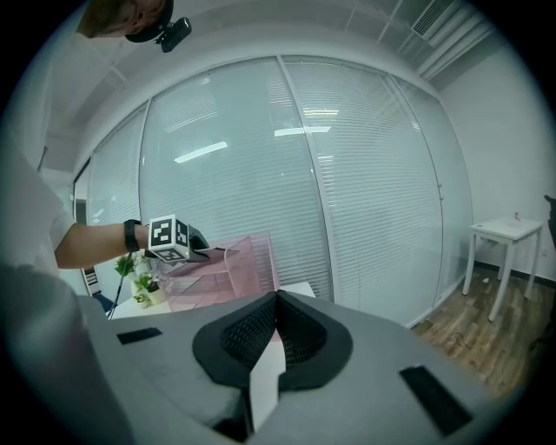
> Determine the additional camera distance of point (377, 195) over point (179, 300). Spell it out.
Thirty-two centimetres
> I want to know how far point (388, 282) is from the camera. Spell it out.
Sixty-three centimetres
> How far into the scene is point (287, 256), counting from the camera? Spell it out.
Sixty-three centimetres
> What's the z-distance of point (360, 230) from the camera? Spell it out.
Sixty-two centimetres
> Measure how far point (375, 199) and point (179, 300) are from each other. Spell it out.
Ninety-six centimetres
